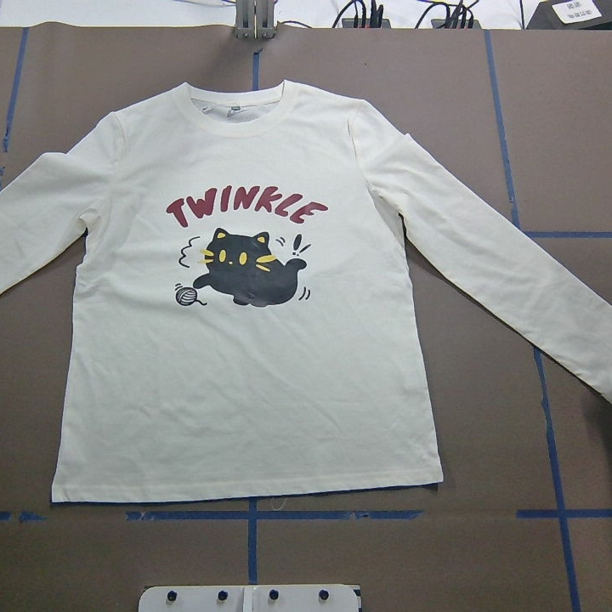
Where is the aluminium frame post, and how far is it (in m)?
(255, 19), 0.990 m
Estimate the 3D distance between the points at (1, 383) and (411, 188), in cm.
66.5
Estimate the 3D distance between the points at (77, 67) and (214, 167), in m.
0.316
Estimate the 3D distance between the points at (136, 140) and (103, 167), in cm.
7.0
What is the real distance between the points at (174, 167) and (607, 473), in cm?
75.6
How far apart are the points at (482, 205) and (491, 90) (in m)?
0.225
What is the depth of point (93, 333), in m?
0.840
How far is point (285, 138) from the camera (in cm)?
96.0
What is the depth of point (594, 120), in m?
0.984
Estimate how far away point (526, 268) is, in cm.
88.4
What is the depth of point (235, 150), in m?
0.944
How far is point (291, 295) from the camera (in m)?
0.859
